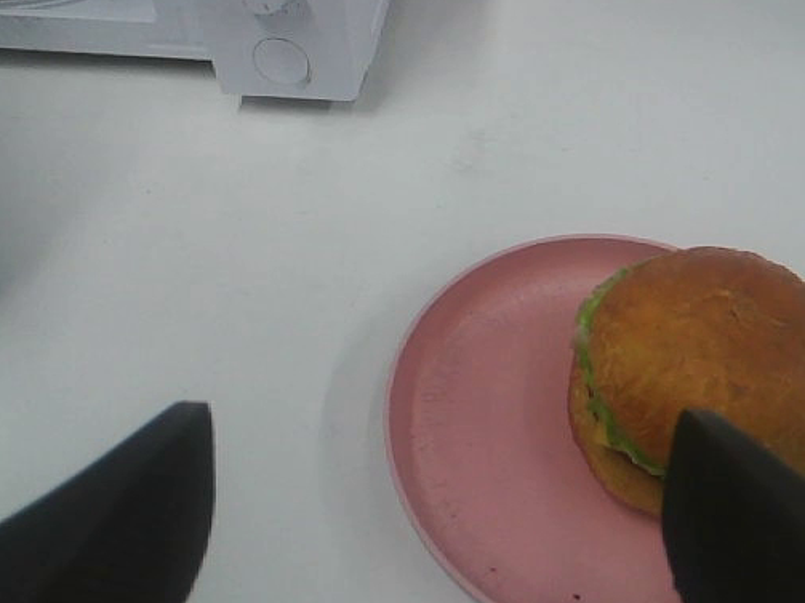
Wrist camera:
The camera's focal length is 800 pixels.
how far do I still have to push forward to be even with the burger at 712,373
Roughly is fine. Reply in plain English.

Projected onto the approach axis, the distance from the fingertips to the burger at 712,373 comes to 14 cm.

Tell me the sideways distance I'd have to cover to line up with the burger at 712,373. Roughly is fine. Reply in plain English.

To line the gripper up with the burger at 712,373, it needs to move 9 cm right.

